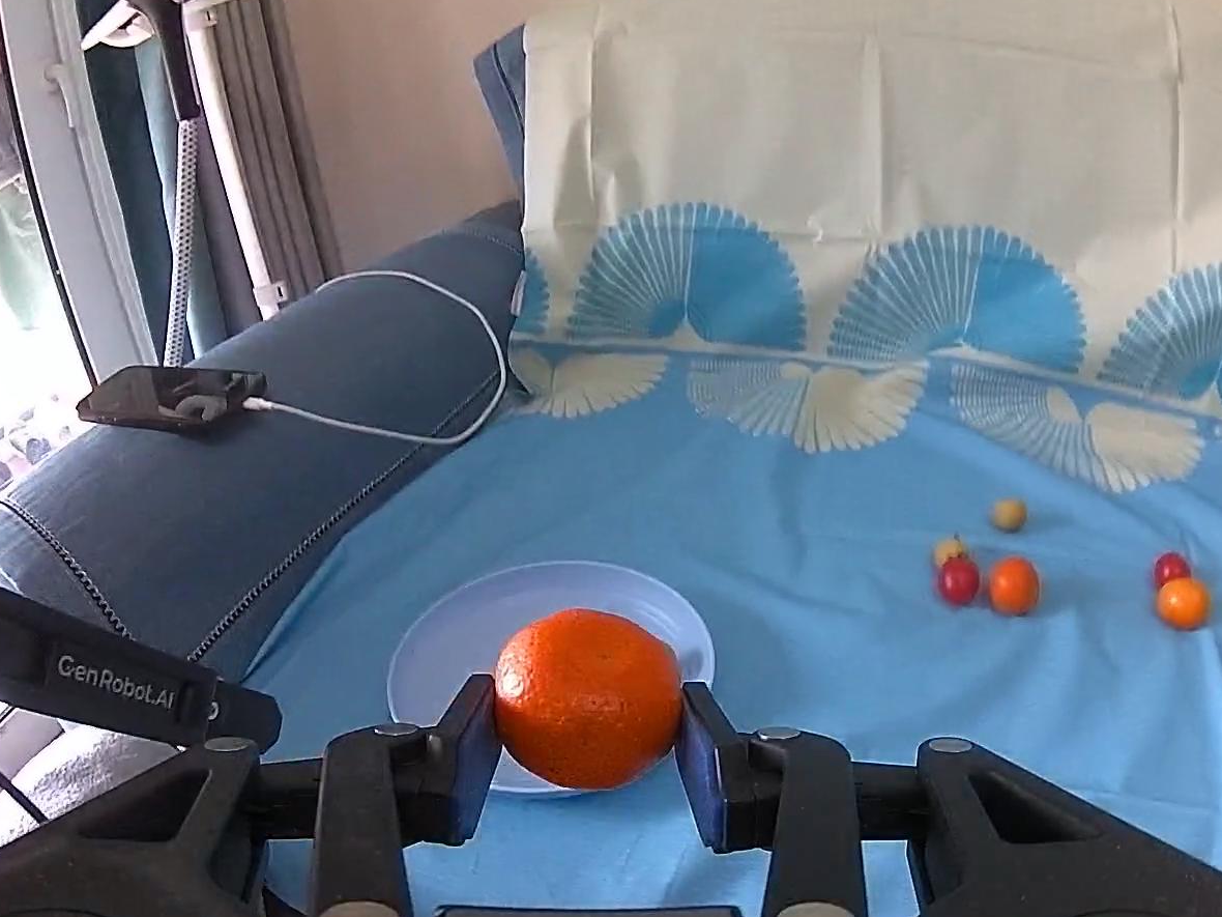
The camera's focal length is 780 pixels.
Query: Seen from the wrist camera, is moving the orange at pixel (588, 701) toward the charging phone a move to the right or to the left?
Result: left
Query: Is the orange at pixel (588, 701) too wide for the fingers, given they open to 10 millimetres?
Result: yes
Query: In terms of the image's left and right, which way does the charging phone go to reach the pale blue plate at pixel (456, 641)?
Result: right
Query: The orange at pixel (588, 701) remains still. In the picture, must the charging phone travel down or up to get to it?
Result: down
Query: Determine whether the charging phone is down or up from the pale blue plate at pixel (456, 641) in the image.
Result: up
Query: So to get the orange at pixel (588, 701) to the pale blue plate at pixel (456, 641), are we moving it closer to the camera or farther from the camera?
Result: farther
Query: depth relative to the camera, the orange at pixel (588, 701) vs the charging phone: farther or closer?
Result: closer
